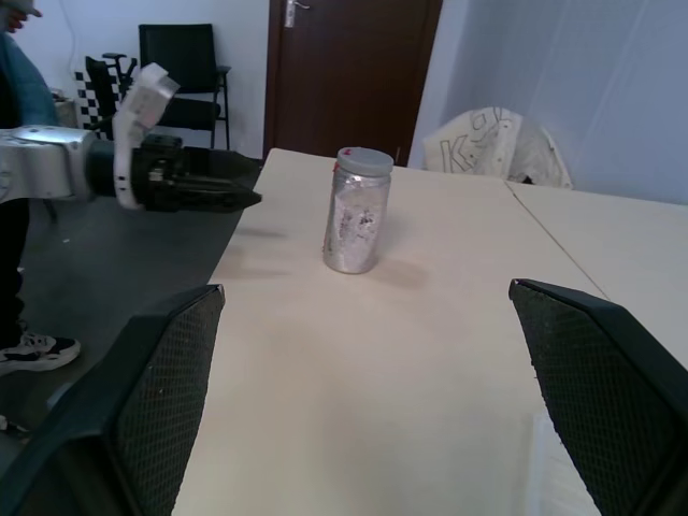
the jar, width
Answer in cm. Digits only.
5.2
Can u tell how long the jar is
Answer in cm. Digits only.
11.6
